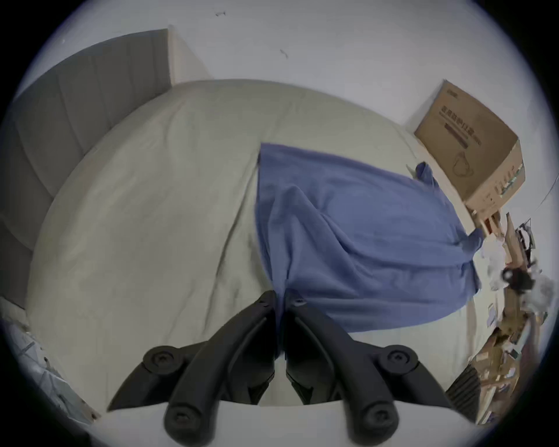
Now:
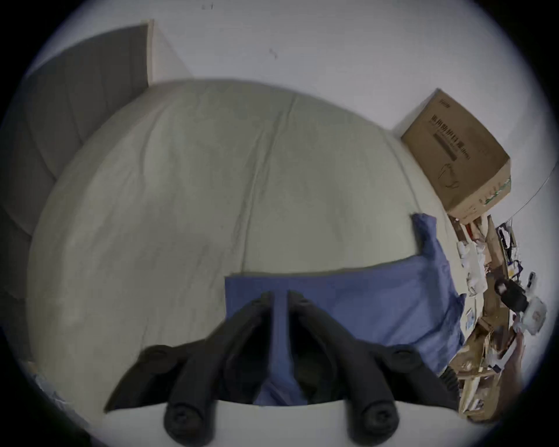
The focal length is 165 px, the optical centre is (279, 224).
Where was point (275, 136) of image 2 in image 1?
[284, 119]
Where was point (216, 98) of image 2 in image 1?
[234, 96]
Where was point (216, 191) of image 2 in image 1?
[231, 151]
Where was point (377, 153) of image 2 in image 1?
[385, 138]
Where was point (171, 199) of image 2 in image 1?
[193, 156]
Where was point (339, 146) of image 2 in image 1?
[345, 129]
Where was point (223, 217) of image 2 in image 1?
[234, 167]
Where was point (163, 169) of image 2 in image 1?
[189, 140]
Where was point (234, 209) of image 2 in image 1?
[244, 162]
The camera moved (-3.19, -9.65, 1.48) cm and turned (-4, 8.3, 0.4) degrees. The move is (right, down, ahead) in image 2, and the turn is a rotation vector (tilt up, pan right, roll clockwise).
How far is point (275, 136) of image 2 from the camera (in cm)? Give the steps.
Same point in image 1: (284, 119)
Lens distortion: too large to triangulate
Estimated depth ~ 32.8 cm
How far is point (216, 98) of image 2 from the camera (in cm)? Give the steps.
Same point in image 1: (234, 96)
Lens distortion: too large to triangulate
Estimated depth ~ 35.6 cm
